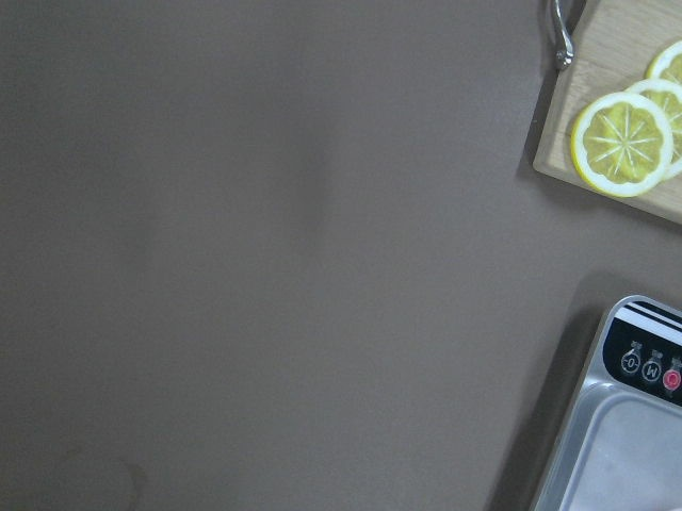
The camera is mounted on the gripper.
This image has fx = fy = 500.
What is the distance between the camera and the spot at x=671, y=460? Measure in cm. Format: JSON
Answer: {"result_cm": 26.9}
distance from camera to the spot at x=61, y=456? Measure in cm. Format: JSON
Answer: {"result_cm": 25.7}
What's the distance to the spot at x=339, y=350 from the camera position? Measure in cm. Format: JSON
Answer: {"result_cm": 27.8}
Depth estimate for the spot at x=364, y=287, please. Measure in cm. Format: JSON
Answer: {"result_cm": 28.0}
The spot at x=486, y=483 — depth? Measure in cm. Format: JSON
Answer: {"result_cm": 29.3}
How far from the spot at x=339, y=350 is the spot at x=61, y=456? Measure in cm. Format: JSON
Answer: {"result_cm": 15.5}
